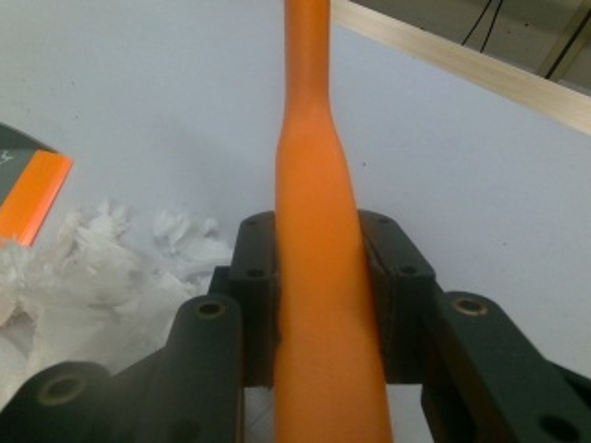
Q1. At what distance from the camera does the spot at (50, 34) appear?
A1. 280 mm.

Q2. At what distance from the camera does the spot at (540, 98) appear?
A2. 332 mm.

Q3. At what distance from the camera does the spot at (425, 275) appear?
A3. 76 mm.

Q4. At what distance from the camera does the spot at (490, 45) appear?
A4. 1239 mm.

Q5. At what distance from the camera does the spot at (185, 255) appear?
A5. 172 mm.

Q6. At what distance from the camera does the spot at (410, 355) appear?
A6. 79 mm.

